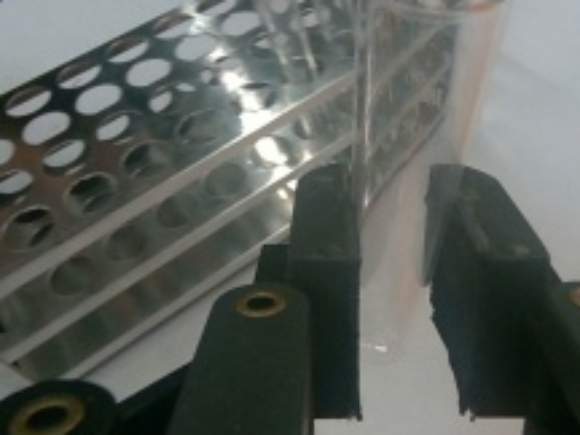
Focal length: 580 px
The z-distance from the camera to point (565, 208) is 9.9 in.
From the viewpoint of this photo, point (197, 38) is 10.3 in away.
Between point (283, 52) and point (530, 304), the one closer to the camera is point (530, 304).
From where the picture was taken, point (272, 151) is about 9.8 in away.
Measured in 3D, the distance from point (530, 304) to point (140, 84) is 8.1 in.
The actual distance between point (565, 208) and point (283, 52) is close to 5.6 in.
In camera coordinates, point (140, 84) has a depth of 9.8 in.
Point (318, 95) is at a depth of 8.8 in.
